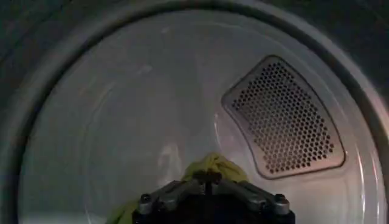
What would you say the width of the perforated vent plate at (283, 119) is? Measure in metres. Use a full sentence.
Measured across, the perforated vent plate at (283, 119) comes to 0.162m.
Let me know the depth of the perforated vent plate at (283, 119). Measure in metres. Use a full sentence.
The z-distance from the camera to the perforated vent plate at (283, 119) is 0.383m.
